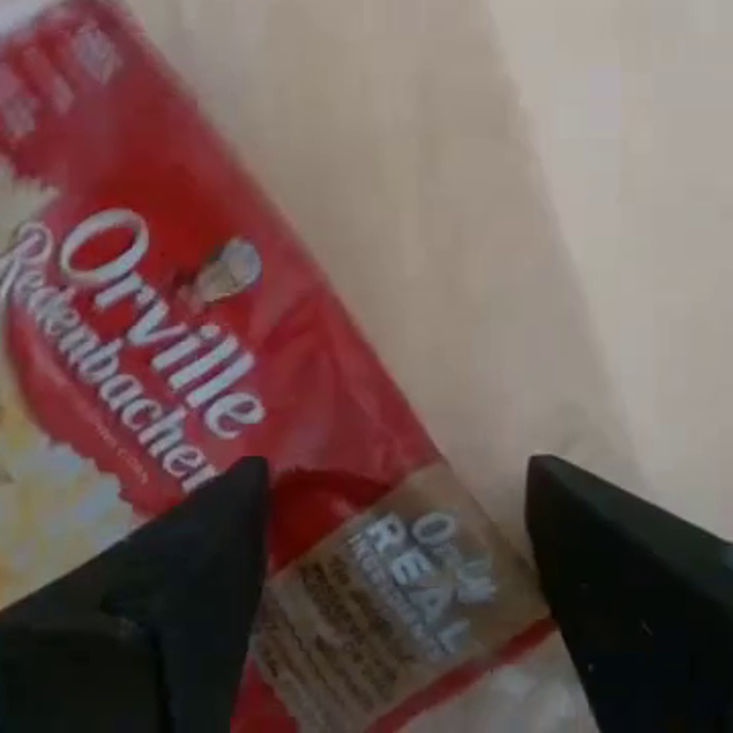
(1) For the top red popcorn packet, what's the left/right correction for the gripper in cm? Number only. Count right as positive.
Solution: -6
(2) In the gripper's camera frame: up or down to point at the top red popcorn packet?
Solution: up
